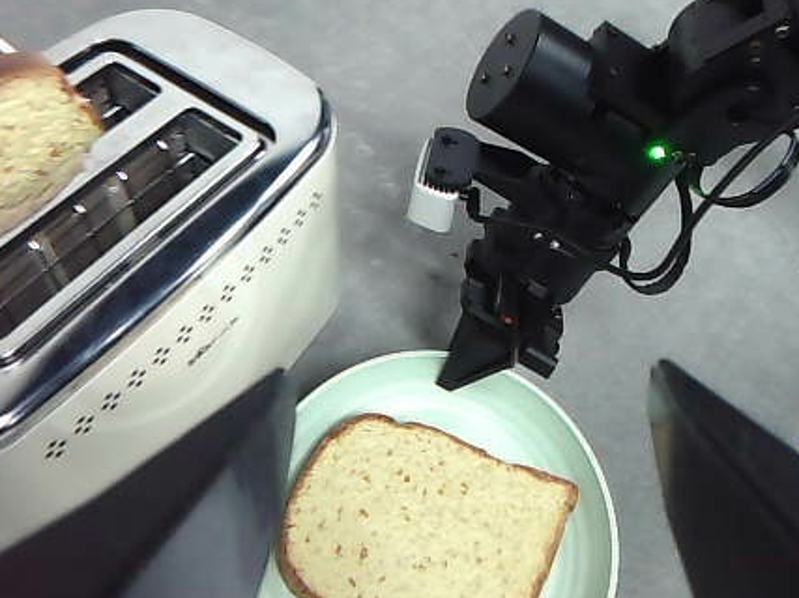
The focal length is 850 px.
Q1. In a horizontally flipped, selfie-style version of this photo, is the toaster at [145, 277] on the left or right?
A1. Right

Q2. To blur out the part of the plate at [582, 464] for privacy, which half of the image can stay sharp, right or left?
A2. Left

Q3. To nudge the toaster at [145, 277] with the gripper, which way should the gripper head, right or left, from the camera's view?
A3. Left

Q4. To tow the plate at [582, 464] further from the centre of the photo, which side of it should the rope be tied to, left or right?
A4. Right

